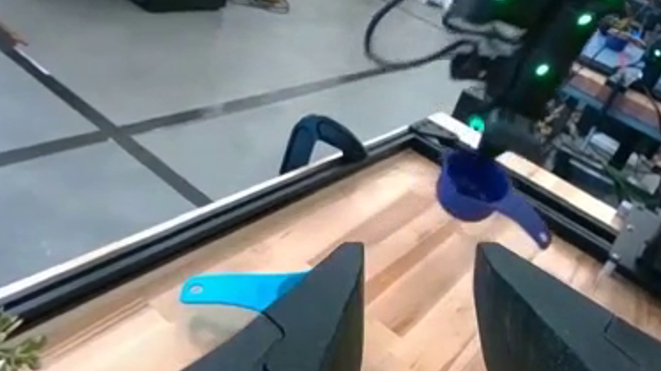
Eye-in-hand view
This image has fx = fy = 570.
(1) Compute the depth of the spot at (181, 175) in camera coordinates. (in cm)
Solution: 211 cm
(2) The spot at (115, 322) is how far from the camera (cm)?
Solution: 43 cm
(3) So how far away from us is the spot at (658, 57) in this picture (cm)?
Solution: 163 cm
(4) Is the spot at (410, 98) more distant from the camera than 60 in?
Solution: Yes
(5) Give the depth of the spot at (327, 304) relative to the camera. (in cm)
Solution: 8 cm
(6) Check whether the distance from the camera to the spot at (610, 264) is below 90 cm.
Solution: Yes
